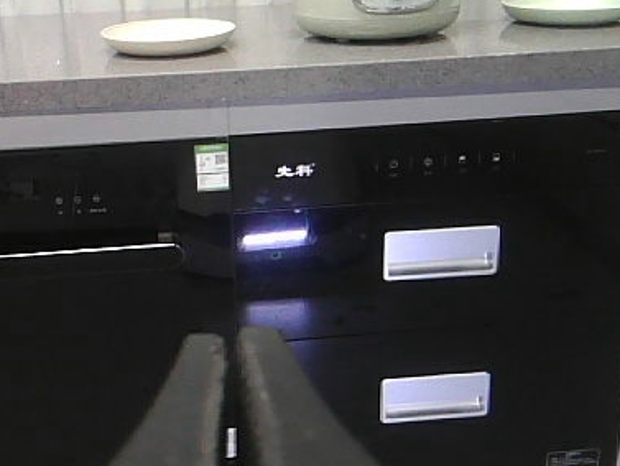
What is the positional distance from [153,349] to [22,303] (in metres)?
0.193

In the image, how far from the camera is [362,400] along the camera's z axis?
1234 mm

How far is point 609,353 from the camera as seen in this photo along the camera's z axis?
50.13 inches

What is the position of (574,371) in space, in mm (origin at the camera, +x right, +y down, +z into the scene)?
(389, 203, 1281)

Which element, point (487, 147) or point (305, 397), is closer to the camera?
point (305, 397)

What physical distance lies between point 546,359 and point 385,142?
0.432 m

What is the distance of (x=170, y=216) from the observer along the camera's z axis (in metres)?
1.079

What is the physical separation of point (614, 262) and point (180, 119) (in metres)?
0.645

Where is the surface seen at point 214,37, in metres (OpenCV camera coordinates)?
(-0.130, -0.268, 1.098)

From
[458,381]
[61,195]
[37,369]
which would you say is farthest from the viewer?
[458,381]

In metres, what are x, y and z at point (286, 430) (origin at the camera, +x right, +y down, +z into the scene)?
(-0.003, 0.020, 0.087)

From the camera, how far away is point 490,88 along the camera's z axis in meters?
1.067

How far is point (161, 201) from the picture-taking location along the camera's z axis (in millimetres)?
1070

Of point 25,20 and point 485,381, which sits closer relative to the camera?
point 485,381

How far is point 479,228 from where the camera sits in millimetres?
1151

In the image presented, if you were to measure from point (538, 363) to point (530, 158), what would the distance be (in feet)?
1.061

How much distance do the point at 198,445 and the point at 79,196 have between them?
39.55 inches

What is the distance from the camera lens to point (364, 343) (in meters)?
1.195

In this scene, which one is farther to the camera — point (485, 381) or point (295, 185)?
point (485, 381)

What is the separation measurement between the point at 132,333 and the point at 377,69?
1.603 ft

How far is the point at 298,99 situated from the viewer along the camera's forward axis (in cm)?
104.4

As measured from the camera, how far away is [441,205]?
3.716ft

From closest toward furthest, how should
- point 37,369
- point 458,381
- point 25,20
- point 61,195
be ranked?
point 61,195
point 37,369
point 458,381
point 25,20
